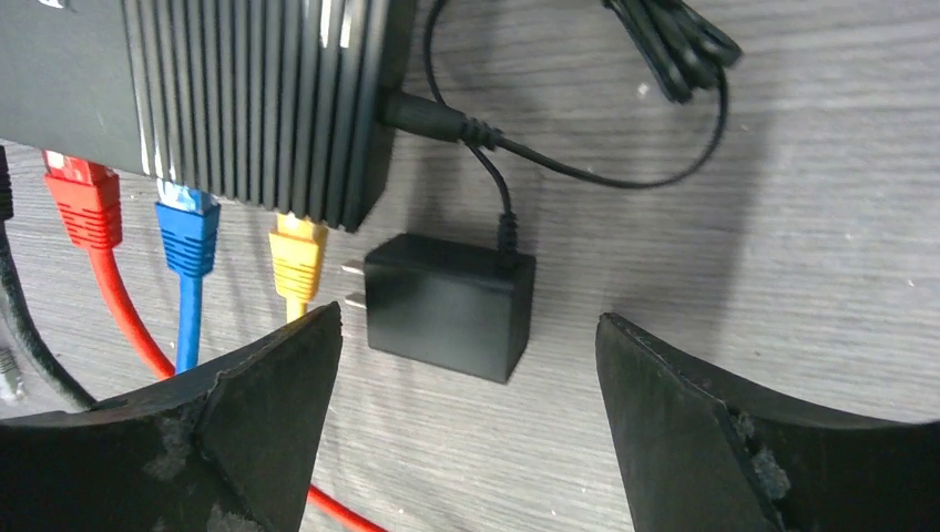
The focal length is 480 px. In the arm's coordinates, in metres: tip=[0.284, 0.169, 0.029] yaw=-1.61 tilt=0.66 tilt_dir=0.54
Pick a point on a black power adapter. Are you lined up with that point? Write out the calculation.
Black power adapter: pixel (448, 290)
Going straight down, the gripper lands at: (462, 321)
Gap right in the picture ≈ -0.001 m
Gap up in the picture ≈ 0.013 m
Picture right, in the arm's axes = (cos(yaw), sin(yaw)) = (cos(-1.61), sin(-1.61)) = (-0.039, -0.999)
Picture up, in the arm's axes = (-sin(yaw), cos(yaw)) = (0.999, -0.039)
Move = gap right × picture right + gap up × picture up = -0.001 × (-0.039, -0.999) + 0.013 × (0.999, -0.039) = (0.013, 0.000) m
New position = tip + move = (0.284, 0.169) + (0.013, 0.000) = (0.297, 0.169) m
Length of the move = √(0.013² + 0.000²) = 0.013 m
Lined up (within 0.02 m)? 0.013 < 0.02, so yes
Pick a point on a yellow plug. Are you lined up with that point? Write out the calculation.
Yellow plug: pixel (298, 237)
Going straight down, the gripper lands at: (462, 321)
Gap right in the picture ≈ -0.034 m
Gap up in the picture ≈ 0.031 m
Picture right, in the arm's axes = (cos(yaw), sin(yaw)) = (cos(-1.61), sin(-1.61)) = (-0.039, -0.999)
Picture up, in the arm's axes = (-sin(yaw), cos(yaw)) = (0.999, -0.039)
Move = gap right × picture right + gap up × picture up = -0.034 × (-0.039, -0.999) + 0.031 × (0.999, -0.039) = (0.032, 0.033) m
New position = tip + move = (0.284, 0.169) + (0.032, 0.033) = (0.316, 0.202) m
Length of the move = √(0.032² + 0.033²) = 0.046 m
Lined up (within 0.02 m)? 0.046 ≥ 0.02, so no
